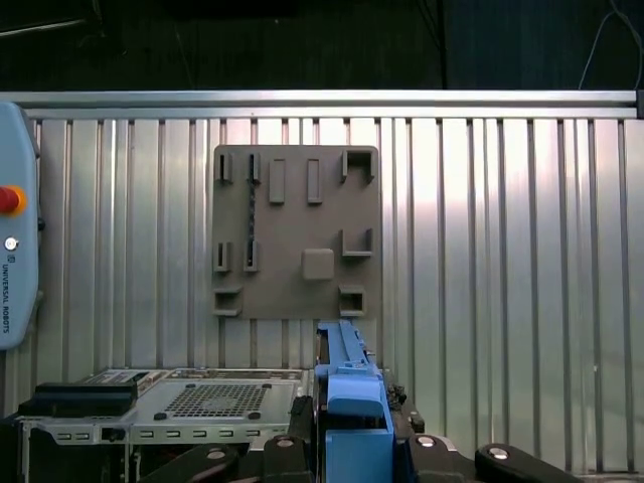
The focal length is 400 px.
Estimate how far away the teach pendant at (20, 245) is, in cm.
47.6
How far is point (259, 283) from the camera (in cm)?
49.2
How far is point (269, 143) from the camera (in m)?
0.508
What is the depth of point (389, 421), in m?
0.127
